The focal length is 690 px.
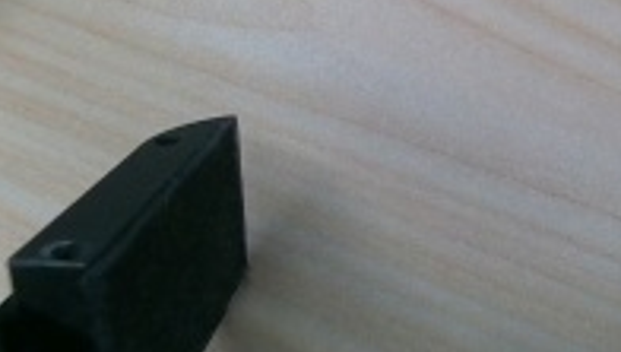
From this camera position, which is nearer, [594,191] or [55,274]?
[55,274]

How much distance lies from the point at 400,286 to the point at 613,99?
47mm

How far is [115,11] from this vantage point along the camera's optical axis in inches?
5.16

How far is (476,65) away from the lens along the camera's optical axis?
115 millimetres

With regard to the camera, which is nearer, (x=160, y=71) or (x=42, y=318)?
(x=42, y=318)

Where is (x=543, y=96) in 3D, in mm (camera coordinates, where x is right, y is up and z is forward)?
(39, 13, 110)

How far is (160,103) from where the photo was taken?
122mm

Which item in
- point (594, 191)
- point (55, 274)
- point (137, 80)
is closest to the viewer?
point (55, 274)

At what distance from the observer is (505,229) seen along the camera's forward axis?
0.336 feet

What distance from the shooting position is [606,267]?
0.097 meters

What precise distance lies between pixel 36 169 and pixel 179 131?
0.046m

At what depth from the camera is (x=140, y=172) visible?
0.244 ft

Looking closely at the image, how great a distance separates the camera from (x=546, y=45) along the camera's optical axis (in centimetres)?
11.4

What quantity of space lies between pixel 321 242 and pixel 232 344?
1.9cm

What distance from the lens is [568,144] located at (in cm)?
10.6

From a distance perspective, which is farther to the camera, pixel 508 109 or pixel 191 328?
pixel 508 109

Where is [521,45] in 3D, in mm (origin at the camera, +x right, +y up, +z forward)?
(37, 23, 115)

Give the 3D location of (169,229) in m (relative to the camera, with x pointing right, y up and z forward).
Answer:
(-0.013, -0.005, 0.071)

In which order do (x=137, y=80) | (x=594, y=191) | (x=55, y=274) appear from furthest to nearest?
(x=137, y=80), (x=594, y=191), (x=55, y=274)

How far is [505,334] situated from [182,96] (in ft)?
0.215

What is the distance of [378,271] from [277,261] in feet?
0.050

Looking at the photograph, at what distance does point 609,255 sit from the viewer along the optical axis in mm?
98
